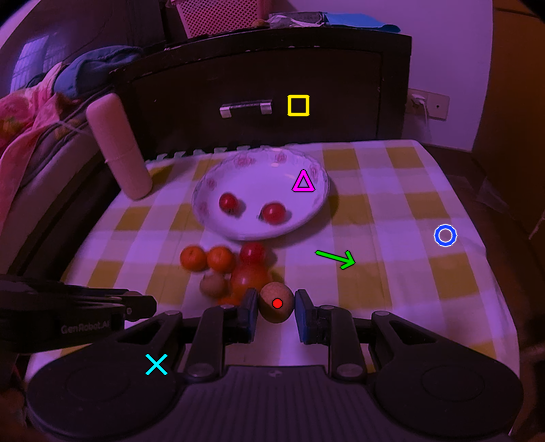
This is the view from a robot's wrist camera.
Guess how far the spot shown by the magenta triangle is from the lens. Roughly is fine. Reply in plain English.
The depth is 35 cm.
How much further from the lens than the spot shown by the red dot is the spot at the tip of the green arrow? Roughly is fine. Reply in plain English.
About 14 cm further away.
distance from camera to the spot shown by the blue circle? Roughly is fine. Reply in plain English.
Estimated at 27 cm.
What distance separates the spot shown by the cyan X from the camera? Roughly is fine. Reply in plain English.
I'd say 5 cm.
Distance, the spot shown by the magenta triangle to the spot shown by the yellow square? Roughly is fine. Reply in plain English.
Close to 14 cm.
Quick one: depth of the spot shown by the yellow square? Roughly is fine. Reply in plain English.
It's 38 cm away.
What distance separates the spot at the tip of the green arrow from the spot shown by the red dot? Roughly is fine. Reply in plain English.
I get 16 cm.
